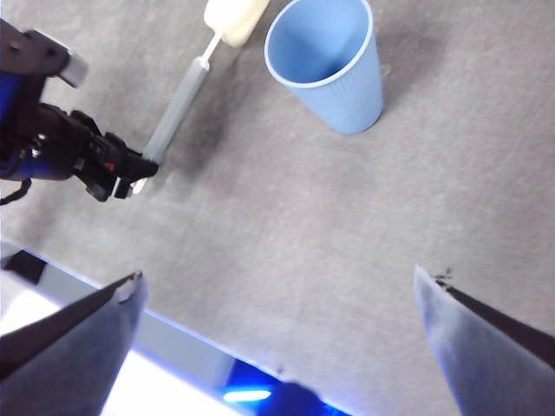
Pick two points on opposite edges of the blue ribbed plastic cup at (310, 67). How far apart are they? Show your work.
Real span ~ 8.0 cm
Edge pixels: (271, 72), (378, 60)
Apparent span = sqrt((378 - 271)**2 + (72 - 60)**2) = 108 px
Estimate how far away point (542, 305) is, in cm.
27.6
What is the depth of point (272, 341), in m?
0.348
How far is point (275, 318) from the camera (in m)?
0.354
